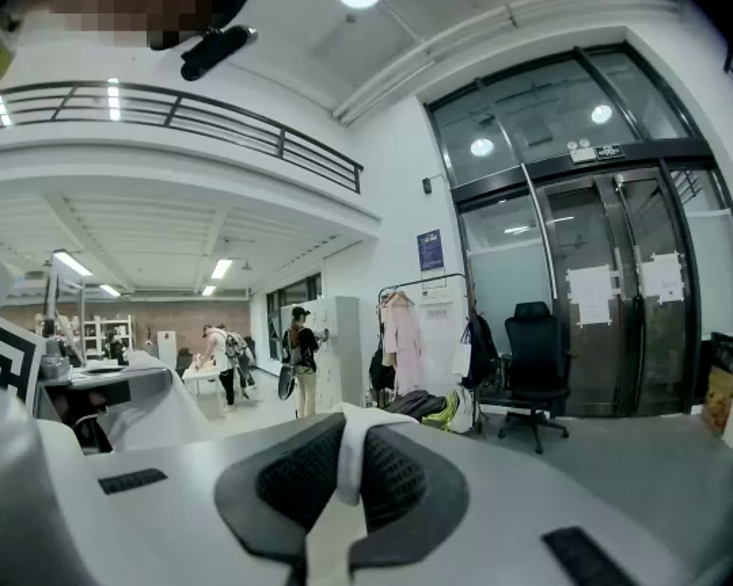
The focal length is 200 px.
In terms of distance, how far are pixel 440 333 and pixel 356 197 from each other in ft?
6.585

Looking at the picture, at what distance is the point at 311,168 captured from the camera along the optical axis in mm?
2578

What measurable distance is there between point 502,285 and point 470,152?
1940 millimetres

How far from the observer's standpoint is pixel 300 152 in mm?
2457

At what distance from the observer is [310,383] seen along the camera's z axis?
2.534 m

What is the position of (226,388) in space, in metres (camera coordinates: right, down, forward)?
(-2.687, 1.820, 3.177)

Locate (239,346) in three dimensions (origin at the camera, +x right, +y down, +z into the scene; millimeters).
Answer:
(-2557, 1062, 3611)

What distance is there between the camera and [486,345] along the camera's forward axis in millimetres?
1557

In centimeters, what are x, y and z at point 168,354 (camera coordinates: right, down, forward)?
(-519.4, 155.3, 388.8)

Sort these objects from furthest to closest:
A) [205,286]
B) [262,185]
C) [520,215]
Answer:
[205,286] → [520,215] → [262,185]

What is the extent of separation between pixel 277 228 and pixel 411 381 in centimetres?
280.8

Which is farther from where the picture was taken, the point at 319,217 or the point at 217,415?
the point at 217,415

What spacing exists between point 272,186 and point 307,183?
0.392 m

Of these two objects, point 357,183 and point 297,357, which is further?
point 357,183

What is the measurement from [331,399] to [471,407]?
2.064 meters

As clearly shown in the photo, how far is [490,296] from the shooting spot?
2.282m

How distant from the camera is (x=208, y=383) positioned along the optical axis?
3.595m

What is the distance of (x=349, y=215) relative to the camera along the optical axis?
2598 millimetres

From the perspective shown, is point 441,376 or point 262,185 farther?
point 441,376

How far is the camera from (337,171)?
2.901 meters

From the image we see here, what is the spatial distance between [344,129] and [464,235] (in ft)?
9.782

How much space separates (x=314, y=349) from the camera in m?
2.592

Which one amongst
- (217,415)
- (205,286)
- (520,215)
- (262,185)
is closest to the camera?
(262,185)
